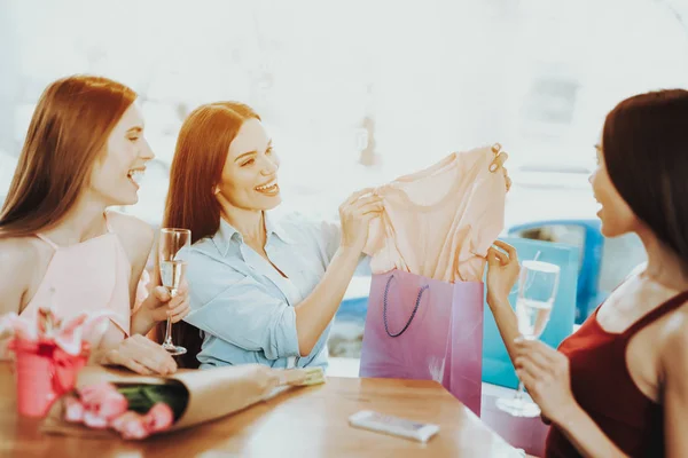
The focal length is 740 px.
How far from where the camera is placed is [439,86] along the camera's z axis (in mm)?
3990

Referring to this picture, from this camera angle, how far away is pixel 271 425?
1348 millimetres

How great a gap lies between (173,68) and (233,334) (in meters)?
2.09

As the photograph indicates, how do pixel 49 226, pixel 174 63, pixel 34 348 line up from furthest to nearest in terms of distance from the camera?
pixel 174 63
pixel 49 226
pixel 34 348

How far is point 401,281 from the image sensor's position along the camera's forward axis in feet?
6.91

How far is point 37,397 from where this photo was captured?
4.26 ft

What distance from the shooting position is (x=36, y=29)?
3688mm

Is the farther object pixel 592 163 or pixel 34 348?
pixel 592 163

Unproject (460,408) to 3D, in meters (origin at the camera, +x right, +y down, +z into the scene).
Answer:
(0.24, 0.36, 1.50)

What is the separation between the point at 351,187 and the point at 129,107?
2.08 meters

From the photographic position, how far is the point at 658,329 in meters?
1.38

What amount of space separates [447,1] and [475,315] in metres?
2.42

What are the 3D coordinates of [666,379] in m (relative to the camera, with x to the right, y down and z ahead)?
(0.58, 0.27, 1.33)

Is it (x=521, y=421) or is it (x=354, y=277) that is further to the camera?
(x=354, y=277)

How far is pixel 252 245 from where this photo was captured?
7.29ft

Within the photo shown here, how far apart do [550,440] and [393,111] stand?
8.51 ft

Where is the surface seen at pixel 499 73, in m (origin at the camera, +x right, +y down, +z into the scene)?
(0.85, -0.85, 4.07)

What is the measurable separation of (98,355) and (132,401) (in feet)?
1.82

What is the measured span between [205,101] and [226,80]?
0.16m

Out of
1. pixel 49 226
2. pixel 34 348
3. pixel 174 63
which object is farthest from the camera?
pixel 174 63

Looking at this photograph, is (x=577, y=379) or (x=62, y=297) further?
(x=62, y=297)

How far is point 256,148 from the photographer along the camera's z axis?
7.07 ft

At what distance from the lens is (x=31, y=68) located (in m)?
3.73
